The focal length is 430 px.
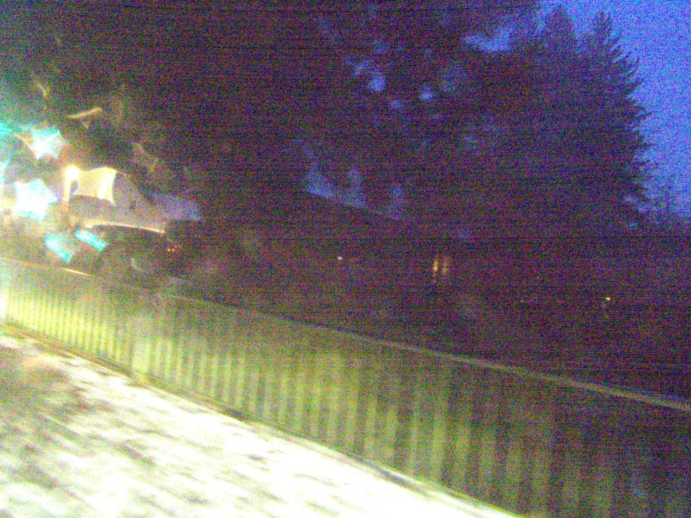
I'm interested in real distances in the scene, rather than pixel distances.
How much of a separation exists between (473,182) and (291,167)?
622 centimetres

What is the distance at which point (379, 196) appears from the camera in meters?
7.42

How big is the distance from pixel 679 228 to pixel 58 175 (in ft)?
73.6

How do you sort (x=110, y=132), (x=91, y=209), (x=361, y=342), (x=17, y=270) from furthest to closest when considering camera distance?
(x=91, y=209), (x=361, y=342), (x=110, y=132), (x=17, y=270)

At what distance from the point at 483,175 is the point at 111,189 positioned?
150 ft

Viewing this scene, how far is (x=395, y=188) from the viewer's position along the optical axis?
6480 mm

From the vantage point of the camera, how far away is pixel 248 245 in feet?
30.3

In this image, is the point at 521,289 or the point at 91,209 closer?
the point at 521,289

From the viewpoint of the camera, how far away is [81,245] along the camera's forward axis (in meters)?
8.85

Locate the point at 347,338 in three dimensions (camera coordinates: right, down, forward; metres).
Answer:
(0.04, 1.23, 6.84)

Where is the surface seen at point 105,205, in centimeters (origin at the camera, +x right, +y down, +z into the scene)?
(-2441, -525, 4219)

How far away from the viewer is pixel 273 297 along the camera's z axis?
663 centimetres

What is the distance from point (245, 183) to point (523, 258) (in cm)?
619

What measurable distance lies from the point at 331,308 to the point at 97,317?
178 inches

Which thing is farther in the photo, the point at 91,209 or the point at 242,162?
the point at 91,209

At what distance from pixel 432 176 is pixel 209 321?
5715mm

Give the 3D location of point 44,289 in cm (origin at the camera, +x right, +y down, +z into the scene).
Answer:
(-388, 38, 527)

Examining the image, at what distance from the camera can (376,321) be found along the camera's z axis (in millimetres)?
8552

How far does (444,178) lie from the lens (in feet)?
18.5

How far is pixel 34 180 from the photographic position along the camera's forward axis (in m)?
6.29

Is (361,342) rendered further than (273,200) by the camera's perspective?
No

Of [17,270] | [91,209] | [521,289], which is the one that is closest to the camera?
[17,270]

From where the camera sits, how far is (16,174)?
650 centimetres
